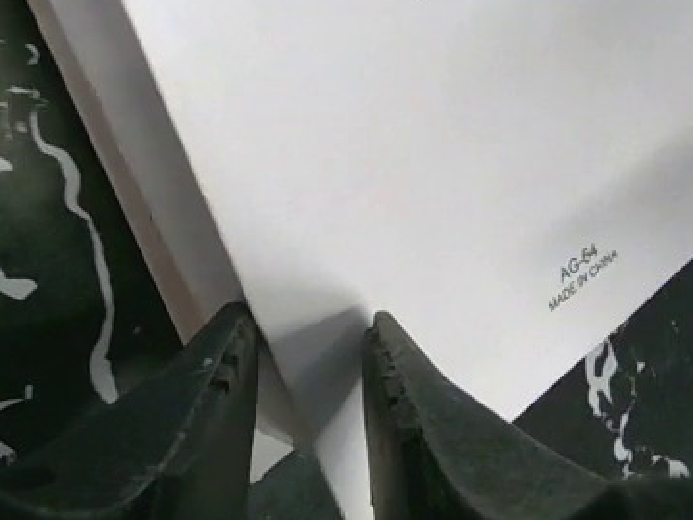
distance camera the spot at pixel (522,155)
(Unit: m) Looks like 0.167 metres.
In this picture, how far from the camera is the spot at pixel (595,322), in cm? About 18.9 centimetres.
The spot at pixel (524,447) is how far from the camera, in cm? I'd say 8.7 centimetres.
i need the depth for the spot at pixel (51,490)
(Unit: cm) Depth: 7.0 centimetres.
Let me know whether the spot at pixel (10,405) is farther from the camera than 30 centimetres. nope
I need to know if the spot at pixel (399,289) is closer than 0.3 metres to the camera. yep
